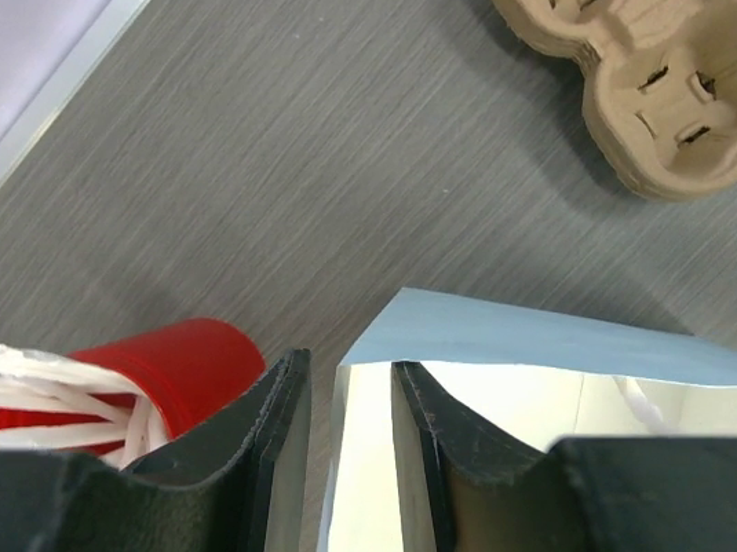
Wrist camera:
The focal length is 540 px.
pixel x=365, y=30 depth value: 395 millimetres
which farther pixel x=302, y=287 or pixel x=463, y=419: pixel x=302, y=287
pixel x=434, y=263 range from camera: 395 millimetres
